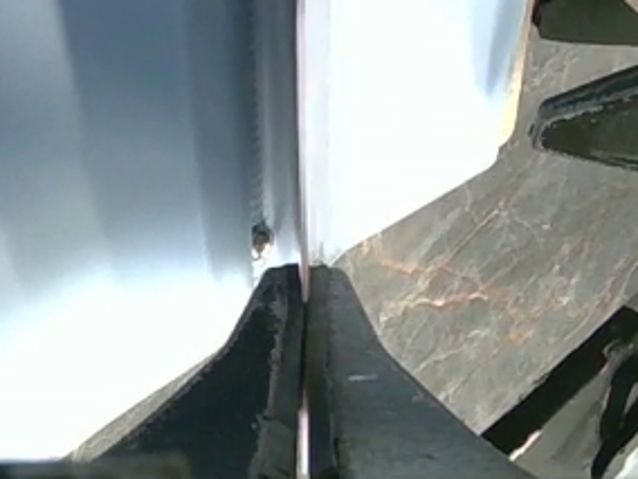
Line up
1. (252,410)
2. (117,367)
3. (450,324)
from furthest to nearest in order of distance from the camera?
1. (450,324)
2. (117,367)
3. (252,410)

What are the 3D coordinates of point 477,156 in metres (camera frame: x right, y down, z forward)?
(0.036, -0.019, 0.218)

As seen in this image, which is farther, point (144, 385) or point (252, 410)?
point (144, 385)

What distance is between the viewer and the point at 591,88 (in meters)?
0.196

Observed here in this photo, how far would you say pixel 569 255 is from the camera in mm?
313

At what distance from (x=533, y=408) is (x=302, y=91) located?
0.240m

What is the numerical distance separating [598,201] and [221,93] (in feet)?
0.602

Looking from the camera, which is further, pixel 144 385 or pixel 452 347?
pixel 452 347

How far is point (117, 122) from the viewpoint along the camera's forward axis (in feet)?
0.478

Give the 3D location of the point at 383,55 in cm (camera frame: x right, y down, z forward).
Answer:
(1.2, -3.4, 17.7)

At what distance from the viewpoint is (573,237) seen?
0.306m

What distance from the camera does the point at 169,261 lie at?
17.1 centimetres

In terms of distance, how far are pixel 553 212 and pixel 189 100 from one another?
0.529ft

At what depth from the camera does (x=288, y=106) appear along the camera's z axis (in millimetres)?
165

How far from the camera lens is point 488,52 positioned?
199 millimetres

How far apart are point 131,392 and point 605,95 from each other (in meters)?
0.109

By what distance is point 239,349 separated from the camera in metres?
0.110

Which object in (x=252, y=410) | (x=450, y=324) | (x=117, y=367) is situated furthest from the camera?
(x=450, y=324)

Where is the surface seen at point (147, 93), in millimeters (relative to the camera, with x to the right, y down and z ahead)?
(-26, -22, 147)

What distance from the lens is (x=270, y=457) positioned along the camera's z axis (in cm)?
8.1

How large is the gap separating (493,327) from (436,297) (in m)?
0.044

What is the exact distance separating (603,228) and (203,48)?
0.208 m

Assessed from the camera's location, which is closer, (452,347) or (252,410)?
(252,410)
